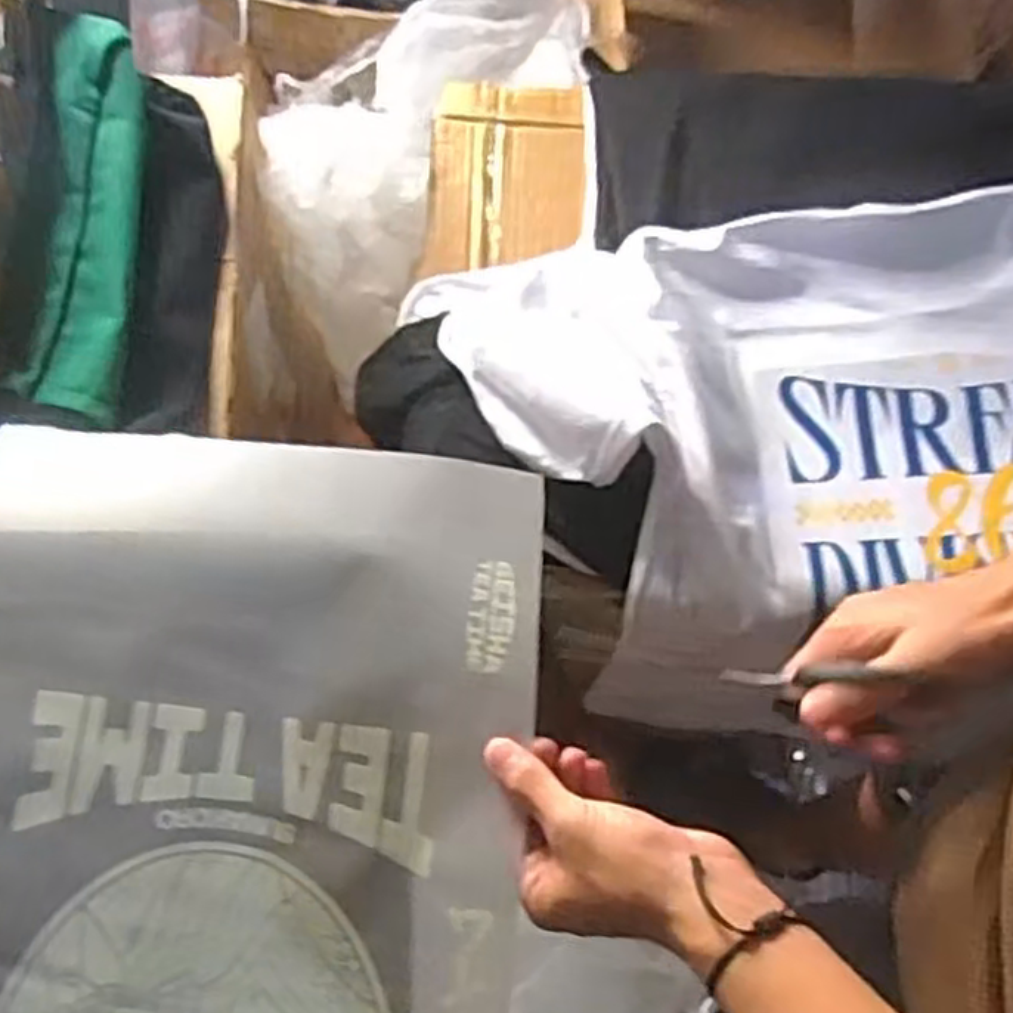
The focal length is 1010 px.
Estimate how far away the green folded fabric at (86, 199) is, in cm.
77.5
